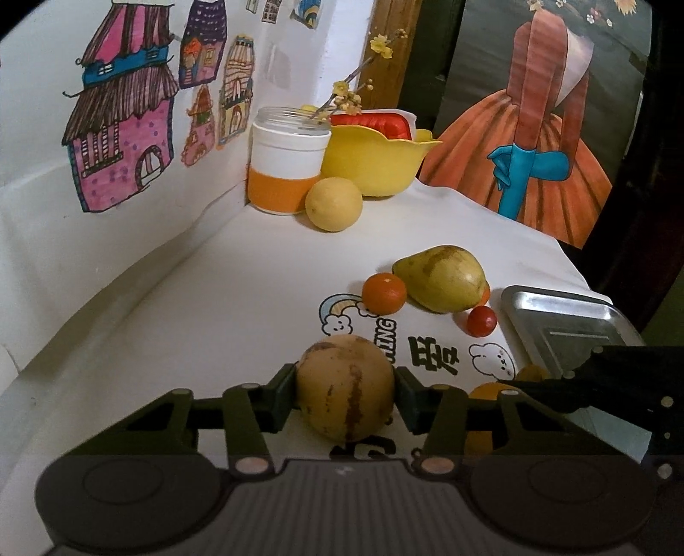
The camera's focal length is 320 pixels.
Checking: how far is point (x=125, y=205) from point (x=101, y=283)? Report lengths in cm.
It's about 4.5 centimeters.
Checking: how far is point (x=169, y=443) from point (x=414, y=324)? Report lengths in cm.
It's about 19.5 centimeters.
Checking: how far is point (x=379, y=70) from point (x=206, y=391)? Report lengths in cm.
It's about 54.8 centimeters.
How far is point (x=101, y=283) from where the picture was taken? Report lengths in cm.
That's 13.2 centimeters.
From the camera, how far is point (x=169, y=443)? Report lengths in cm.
6.2 centimeters.
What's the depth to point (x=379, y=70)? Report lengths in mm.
Maybe 446 millimeters.
